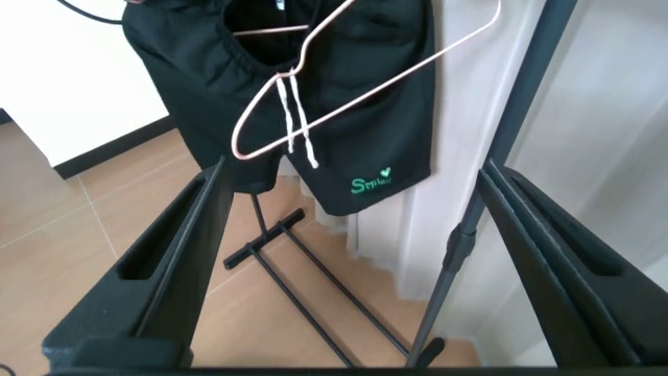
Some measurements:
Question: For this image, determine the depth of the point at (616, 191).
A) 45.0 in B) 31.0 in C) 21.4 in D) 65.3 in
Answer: C

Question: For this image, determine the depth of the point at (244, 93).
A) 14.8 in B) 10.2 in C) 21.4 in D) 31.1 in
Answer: C

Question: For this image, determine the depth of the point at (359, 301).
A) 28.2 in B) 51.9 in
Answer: B

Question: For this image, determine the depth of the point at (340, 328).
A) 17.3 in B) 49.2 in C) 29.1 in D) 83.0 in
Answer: B

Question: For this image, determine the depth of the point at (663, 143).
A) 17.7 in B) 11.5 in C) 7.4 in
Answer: A

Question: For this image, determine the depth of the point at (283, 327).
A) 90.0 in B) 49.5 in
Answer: B

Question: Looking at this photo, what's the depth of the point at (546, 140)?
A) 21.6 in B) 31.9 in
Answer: A

